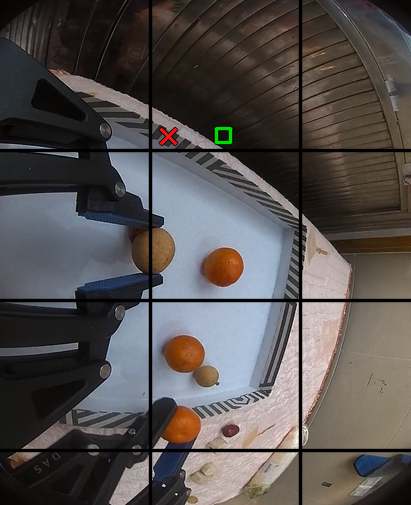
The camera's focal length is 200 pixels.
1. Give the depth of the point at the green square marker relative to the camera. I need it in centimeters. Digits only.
34.3
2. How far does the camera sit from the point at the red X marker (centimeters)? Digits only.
12.4
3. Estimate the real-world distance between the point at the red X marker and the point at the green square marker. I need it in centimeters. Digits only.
27.0
